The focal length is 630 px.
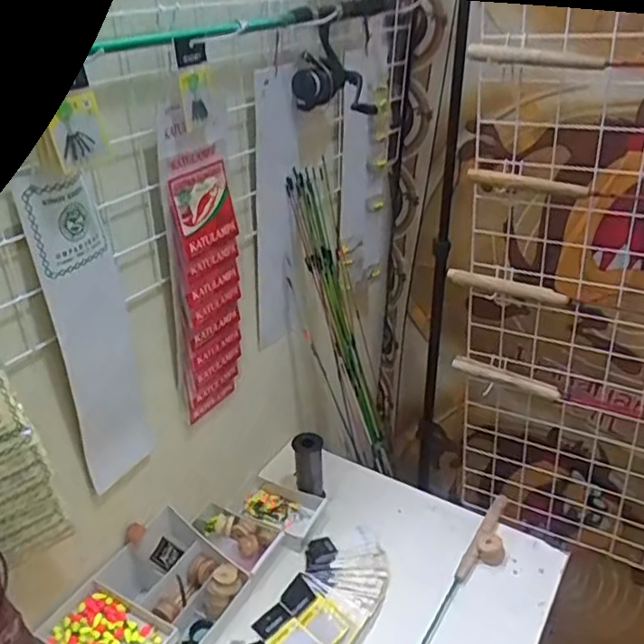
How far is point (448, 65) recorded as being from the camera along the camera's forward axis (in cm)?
104.4

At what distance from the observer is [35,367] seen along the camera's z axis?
652mm

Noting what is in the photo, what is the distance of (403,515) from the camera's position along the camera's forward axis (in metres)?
0.979

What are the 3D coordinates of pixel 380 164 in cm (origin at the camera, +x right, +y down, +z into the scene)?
(9.9, -26.8, 106.5)

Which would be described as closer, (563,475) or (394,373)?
(563,475)

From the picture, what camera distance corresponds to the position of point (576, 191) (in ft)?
2.881

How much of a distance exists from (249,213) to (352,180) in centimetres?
24.5

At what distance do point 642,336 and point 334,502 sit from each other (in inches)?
22.06

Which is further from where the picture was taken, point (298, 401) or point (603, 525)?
point (603, 525)

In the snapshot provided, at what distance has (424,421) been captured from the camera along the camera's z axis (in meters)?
1.336

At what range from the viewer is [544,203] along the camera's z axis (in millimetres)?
939

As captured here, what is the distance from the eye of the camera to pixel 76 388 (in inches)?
26.77

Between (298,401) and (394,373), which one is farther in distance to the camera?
(394,373)

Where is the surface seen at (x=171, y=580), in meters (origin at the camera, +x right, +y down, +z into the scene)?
(-0.200, 0.344, 0.836)

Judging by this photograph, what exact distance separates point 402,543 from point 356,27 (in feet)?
2.490

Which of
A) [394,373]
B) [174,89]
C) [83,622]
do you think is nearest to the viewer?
[174,89]

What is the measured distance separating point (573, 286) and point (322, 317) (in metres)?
0.395

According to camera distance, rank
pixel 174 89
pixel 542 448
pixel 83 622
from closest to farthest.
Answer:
pixel 174 89, pixel 83 622, pixel 542 448

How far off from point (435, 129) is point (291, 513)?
0.685m

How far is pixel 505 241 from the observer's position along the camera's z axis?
1.030 m

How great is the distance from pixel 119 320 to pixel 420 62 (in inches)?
27.83

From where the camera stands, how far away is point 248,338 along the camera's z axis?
0.984 m

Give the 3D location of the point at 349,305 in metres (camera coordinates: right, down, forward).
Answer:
(0.047, -0.028, 1.059)
